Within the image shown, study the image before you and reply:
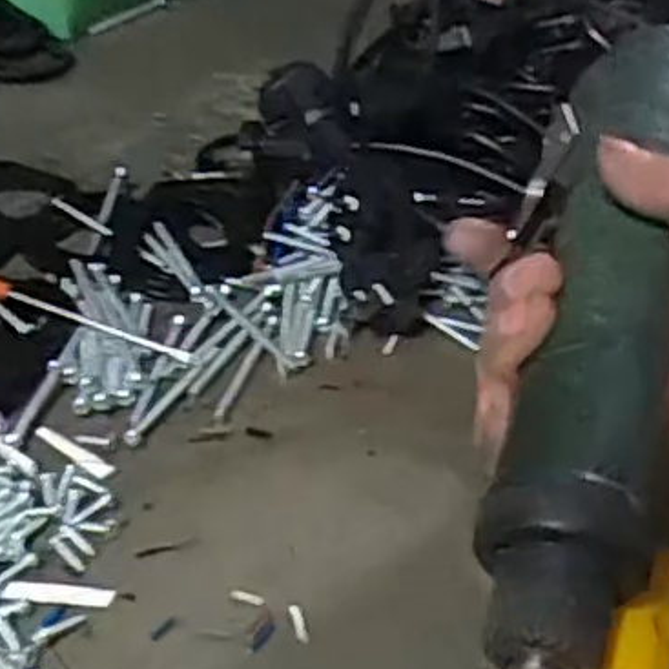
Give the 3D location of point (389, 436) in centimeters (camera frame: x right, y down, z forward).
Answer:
(2.0, 3.7, 38.0)

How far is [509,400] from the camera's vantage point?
27.8cm

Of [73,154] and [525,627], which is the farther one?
[73,154]

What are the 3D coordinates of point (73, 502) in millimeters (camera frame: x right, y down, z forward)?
(-83, 54, 342)

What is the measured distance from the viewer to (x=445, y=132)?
0.498 meters

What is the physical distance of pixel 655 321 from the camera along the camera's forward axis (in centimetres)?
27.4

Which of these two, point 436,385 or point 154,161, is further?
point 154,161

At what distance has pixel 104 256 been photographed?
469 mm

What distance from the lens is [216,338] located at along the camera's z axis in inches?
16.39

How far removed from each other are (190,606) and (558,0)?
396mm

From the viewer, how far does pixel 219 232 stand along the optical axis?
487mm

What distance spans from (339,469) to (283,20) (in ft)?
2.076

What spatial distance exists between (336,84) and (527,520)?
30.4 centimetres

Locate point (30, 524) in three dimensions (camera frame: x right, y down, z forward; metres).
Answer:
(-0.095, 0.059, 0.334)

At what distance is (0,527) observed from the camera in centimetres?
33.2

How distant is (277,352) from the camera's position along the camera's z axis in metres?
0.410

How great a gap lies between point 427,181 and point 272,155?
0.073m

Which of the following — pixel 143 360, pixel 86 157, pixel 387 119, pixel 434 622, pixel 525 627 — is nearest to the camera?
pixel 525 627

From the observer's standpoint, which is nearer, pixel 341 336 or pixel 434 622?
pixel 434 622

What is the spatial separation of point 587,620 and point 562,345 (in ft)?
0.227

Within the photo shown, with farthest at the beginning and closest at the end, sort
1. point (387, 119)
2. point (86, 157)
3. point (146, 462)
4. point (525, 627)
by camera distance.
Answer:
point (86, 157)
point (387, 119)
point (146, 462)
point (525, 627)

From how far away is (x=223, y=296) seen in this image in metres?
0.432

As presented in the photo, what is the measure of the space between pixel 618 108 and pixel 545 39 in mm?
236
